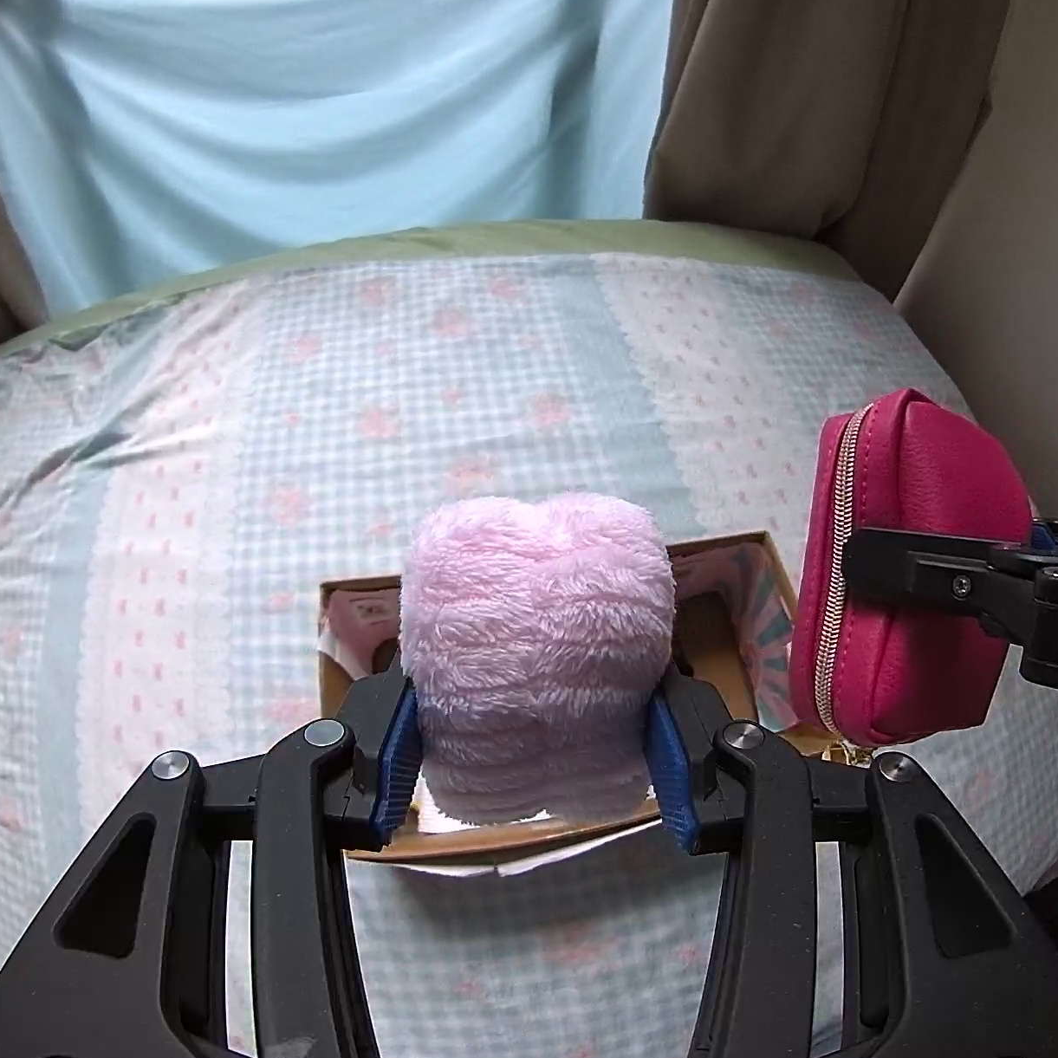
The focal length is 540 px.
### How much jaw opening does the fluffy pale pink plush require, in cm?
4.9cm

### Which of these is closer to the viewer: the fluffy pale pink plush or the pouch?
The fluffy pale pink plush

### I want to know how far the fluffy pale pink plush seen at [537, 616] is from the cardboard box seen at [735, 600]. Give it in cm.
36.8cm

